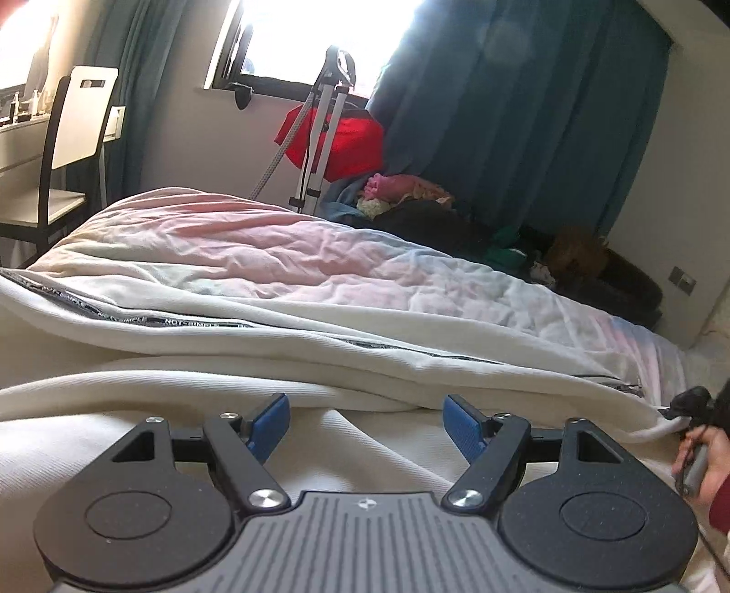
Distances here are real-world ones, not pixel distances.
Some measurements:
Could you work out the distance between point (263,494) and point (523,170)? A rough figure will do. 1.8 m
From where the camera is, is point (523,170) the more distant one compared to point (263,494)? (Y/N) Y
which is nearer, point (581,125) or point (440,52) Point (440,52)
distance from camera to point (462,129)? A rough figure will do. 1.4 m
What's the distance from my viewpoint to point (414,95)? A rough figure will do. 1.2 m
does point (547,96) sit further than 0.6 m away from the lens
(Y/N) Y
